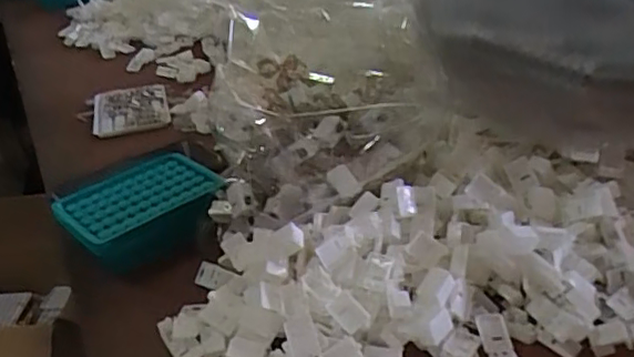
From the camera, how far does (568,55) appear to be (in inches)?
19.50

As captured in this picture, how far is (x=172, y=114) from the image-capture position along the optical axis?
33.27 inches

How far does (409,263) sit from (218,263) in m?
0.156

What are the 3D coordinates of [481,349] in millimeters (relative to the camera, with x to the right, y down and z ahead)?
(114, 119, 438)

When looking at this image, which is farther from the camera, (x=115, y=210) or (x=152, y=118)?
(x=152, y=118)

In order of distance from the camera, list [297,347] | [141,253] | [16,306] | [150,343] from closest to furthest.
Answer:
[297,347] < [150,343] < [141,253] < [16,306]

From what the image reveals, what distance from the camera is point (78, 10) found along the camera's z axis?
1.302 m

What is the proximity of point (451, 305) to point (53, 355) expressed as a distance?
3.637 feet

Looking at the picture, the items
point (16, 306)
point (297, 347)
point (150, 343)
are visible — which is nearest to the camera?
point (297, 347)

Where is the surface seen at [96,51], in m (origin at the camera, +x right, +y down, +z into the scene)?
(-0.386, -0.223, 1.105)

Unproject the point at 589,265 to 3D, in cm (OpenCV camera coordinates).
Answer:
(20.2, 6.5, 46.8)

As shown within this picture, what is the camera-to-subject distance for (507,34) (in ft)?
1.662

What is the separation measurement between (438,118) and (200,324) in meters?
0.284

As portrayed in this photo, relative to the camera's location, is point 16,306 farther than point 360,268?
Yes

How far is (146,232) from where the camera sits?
548 mm

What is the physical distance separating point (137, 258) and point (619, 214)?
39.6cm

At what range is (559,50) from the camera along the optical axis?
0.496 meters

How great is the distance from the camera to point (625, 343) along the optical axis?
43.4 cm

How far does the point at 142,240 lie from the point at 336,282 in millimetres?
185

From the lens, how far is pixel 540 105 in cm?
53.1

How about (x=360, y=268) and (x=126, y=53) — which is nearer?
(x=360, y=268)

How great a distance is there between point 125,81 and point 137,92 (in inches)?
3.68

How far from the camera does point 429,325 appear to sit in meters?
0.424
